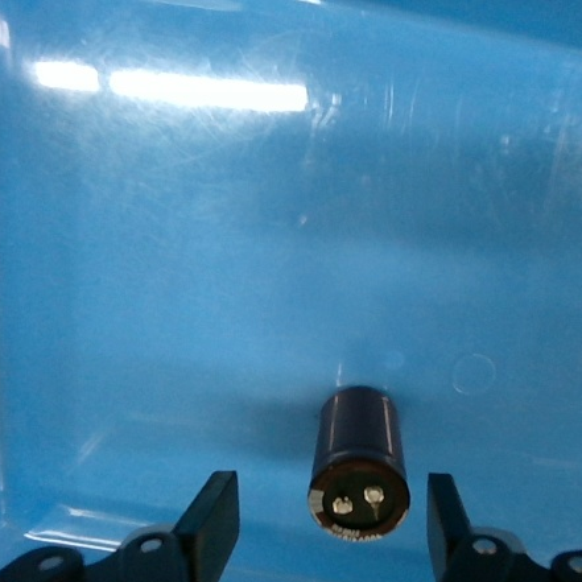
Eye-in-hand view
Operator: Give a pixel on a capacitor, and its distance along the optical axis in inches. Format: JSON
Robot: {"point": [359, 462], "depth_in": 6}
